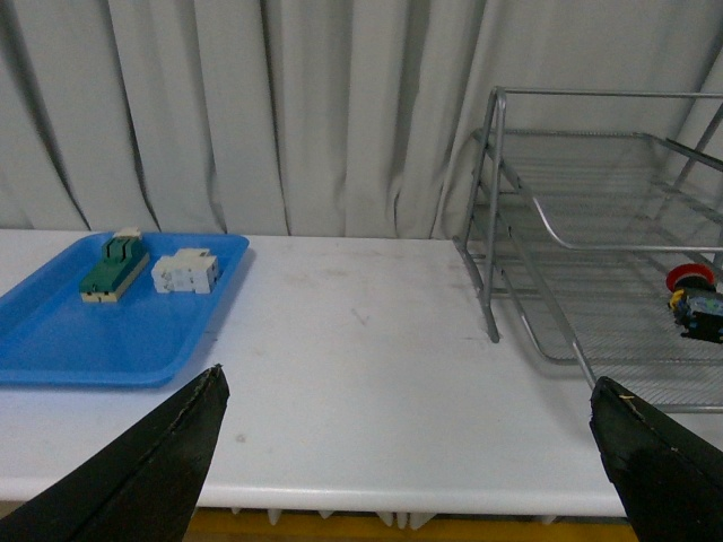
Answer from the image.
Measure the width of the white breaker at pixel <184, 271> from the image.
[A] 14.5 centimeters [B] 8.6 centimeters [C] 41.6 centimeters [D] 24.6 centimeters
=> B
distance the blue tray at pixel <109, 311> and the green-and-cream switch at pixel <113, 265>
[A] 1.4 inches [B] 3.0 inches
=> B
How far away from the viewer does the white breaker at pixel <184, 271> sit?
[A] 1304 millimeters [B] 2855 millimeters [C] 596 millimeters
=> C
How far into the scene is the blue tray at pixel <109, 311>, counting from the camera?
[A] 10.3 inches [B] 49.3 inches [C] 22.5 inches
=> C
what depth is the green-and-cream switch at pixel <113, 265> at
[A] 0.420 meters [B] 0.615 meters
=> B
